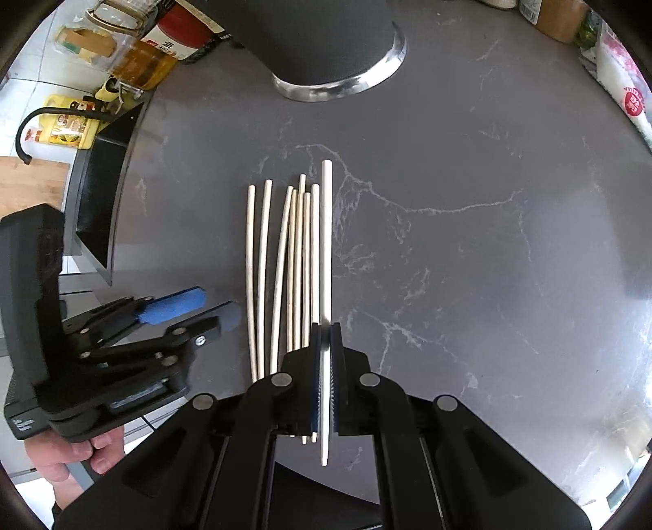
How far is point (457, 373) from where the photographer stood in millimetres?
128

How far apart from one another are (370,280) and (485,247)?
2.84 inches

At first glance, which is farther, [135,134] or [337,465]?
[135,134]

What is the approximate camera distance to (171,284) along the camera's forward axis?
0.223 metres

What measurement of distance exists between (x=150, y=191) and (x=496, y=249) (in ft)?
1.116

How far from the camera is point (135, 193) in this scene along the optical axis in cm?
25.9

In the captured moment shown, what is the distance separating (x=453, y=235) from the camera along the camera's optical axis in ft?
0.416

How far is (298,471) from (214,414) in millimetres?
185

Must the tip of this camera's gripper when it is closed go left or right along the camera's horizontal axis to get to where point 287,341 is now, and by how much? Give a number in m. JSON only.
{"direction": "left", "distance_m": 0.027}

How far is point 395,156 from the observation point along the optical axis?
13.7cm

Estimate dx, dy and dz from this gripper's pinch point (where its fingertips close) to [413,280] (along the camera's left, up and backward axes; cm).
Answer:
(-5.0, 3.1, -0.8)

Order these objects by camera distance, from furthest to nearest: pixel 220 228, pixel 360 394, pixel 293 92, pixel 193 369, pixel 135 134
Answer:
1. pixel 135 134
2. pixel 193 369
3. pixel 220 228
4. pixel 293 92
5. pixel 360 394

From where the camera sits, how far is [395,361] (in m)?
0.143

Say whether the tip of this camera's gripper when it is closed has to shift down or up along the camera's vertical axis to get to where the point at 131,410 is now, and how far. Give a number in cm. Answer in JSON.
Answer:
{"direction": "down", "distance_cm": 2.3}

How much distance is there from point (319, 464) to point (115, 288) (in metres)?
0.380

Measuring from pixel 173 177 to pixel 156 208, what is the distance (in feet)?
0.145

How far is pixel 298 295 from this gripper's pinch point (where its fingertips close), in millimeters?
42

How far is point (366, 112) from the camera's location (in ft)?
0.462

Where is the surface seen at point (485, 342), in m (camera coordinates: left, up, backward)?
(-0.096, -0.043, -0.121)

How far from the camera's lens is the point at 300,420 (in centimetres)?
6.4

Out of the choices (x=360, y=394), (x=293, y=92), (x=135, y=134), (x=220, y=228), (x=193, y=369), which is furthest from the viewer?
(x=135, y=134)

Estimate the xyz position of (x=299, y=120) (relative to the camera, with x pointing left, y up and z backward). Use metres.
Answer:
(0.017, 0.110, -0.160)

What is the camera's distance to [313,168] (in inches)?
6.20

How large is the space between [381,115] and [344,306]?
0.127 meters

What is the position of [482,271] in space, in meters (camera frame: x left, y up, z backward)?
(-0.090, -0.001, -0.121)

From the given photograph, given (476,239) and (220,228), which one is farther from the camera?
(220,228)

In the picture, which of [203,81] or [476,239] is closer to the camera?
[476,239]
